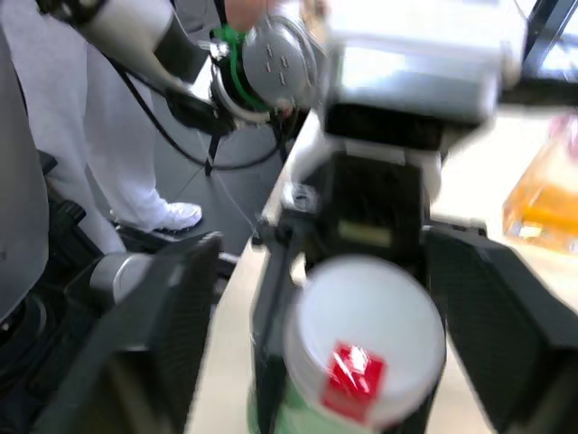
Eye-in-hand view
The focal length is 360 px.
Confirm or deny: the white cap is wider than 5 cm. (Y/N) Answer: N
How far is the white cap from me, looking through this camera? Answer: The white cap sits 8.7 cm from the camera.
